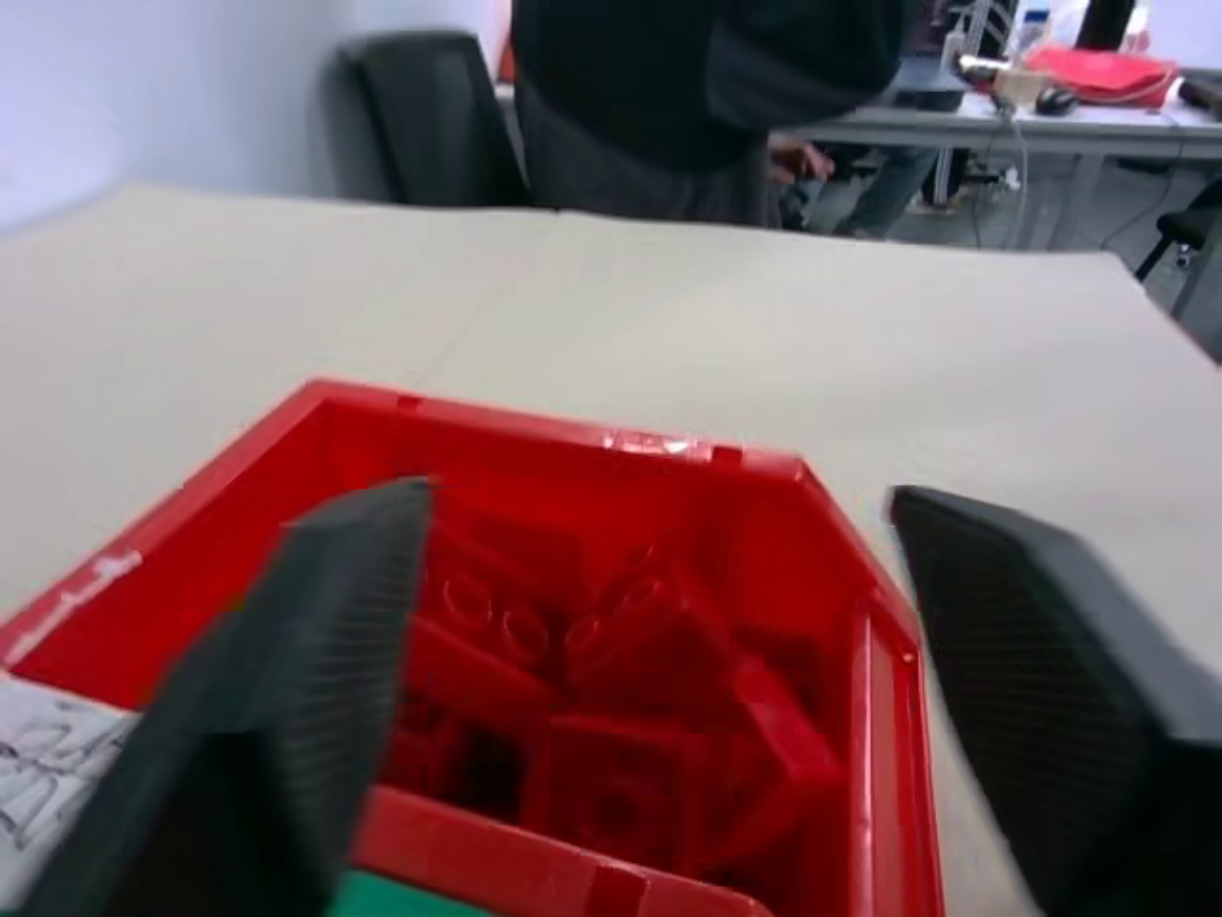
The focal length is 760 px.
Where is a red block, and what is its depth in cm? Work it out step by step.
Pixel: (617, 788)
Opposite edges: (527, 774), (702, 805)
Apparent span = sqrt((702 - 527)^2 + (805 - 774)^2) = 178 px
True span ≈ 4.0 cm
Distance from the camera = focal length * true span / apparent span = 760 * 4.0 / 178 = 17.1 cm
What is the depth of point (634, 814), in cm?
16.6
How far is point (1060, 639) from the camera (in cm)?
6.7
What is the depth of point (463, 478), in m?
0.22
